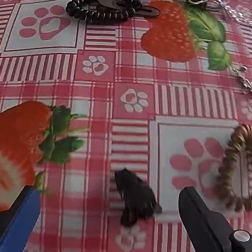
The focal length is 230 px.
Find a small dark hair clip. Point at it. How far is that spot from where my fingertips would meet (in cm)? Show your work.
Where the fingertips would meet: pixel (107, 188), depth ≈ 13.1 cm
Small dark hair clip: pixel (138, 202), depth ≈ 13.2 cm
Forward = object depth - fingertip depth = 13.2 - 13.1 = 0.1 cm
Right of the fingertips ≈ 1.8 cm
Down from the fingertips ≈ 0.9 cm
Total distance = √(forward² + right² + down²) = √(0.1² + 1.8² + 0.9²) = 2.0 cm
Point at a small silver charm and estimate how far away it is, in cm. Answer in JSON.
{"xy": [249, 83], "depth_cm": 16.8}
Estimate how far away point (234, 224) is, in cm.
13.6
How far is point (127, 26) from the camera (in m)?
0.184
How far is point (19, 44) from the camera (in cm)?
17.9
